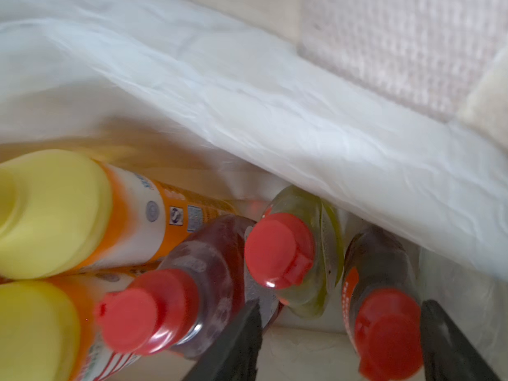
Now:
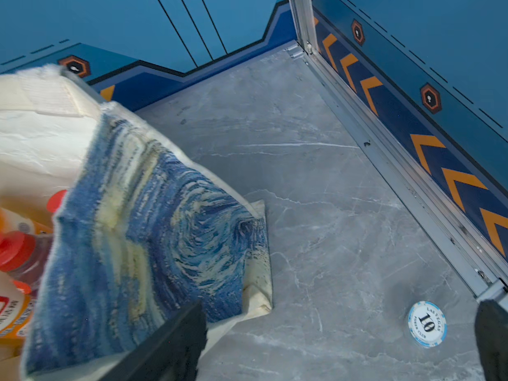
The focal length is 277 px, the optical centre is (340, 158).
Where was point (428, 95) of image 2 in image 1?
out of view
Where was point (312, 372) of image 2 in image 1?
out of view
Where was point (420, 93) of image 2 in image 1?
out of view
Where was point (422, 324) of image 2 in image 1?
out of view
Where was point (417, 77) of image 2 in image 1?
out of view
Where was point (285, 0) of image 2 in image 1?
out of view
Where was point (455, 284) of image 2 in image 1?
out of view
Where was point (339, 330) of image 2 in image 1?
out of view
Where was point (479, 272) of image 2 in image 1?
out of view
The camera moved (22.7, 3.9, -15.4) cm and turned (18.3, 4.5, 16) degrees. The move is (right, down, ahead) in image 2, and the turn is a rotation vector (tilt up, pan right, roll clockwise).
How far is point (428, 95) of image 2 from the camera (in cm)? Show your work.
Same point in image 1: out of view, so can't triangulate
Depth ~ 41.7 cm
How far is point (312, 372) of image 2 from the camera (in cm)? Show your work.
Same point in image 1: out of view, so can't triangulate
Depth ~ 33.6 cm
